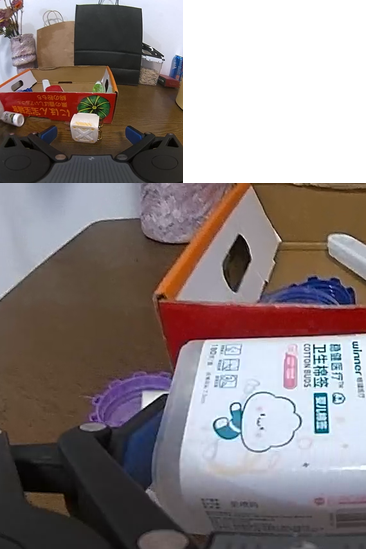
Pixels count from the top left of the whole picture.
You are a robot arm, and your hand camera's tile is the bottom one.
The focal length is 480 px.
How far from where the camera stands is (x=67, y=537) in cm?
6.7

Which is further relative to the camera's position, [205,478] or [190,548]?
[205,478]

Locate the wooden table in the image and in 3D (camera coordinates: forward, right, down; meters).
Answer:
[38, 319], at (0.409, -0.128, -0.037)

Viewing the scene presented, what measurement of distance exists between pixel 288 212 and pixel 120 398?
0.833ft

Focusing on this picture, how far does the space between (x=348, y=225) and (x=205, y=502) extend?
0.370 meters

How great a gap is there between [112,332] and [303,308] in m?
0.190

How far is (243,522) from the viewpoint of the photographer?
0.105m

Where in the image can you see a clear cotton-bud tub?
(302, 431)

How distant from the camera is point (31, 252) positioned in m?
0.725

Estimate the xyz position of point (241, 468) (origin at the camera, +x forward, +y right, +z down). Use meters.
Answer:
(0.103, 0.012, 0.022)

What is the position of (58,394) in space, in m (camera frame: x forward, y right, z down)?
(0.315, -0.084, 0.021)

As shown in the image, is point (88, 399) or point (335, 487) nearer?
point (335, 487)

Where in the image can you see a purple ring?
(125, 399)

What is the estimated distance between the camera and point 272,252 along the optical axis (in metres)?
0.412

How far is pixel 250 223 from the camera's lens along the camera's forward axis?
38.3cm

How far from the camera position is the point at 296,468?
0.099m

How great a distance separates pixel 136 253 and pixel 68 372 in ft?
0.656

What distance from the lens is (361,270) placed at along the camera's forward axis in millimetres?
356

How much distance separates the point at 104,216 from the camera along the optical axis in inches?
25.22

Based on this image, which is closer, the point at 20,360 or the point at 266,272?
the point at 20,360
